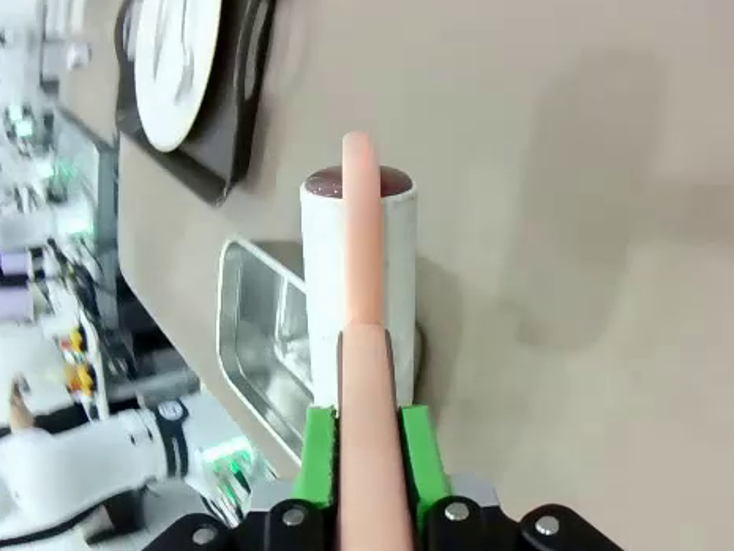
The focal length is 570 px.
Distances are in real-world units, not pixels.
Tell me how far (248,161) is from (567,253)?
32.2 centimetres

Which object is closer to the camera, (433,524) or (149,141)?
(433,524)

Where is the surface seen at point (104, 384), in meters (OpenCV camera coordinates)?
(-0.947, 0.382, 1.891)

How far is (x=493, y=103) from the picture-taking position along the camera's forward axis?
29.3cm

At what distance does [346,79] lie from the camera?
384 mm

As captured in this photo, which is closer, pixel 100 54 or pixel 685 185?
pixel 685 185

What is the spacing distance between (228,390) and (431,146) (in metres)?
0.38

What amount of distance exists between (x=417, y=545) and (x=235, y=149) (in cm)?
42.4

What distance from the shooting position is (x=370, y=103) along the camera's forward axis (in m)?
0.37

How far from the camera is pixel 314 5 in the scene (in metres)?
0.41

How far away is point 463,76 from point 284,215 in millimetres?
209

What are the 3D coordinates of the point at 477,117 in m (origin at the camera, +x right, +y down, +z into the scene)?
(0.060, -0.087, 0.302)

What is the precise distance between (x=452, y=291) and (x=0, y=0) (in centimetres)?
411.3

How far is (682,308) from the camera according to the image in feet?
0.74

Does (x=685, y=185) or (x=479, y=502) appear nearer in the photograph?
(x=479, y=502)

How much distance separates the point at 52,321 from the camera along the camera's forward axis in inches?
89.87

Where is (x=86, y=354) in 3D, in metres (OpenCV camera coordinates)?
(-1.050, 0.283, 1.947)

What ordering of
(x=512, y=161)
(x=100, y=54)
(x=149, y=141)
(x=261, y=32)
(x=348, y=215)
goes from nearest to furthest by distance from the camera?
(x=348, y=215) < (x=512, y=161) < (x=261, y=32) < (x=149, y=141) < (x=100, y=54)

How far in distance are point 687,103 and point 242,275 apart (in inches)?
13.31

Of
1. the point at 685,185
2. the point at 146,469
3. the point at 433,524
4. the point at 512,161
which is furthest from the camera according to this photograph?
the point at 146,469

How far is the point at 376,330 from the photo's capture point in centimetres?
17.7

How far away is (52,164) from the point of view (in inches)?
96.54

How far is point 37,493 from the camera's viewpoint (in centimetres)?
65.8
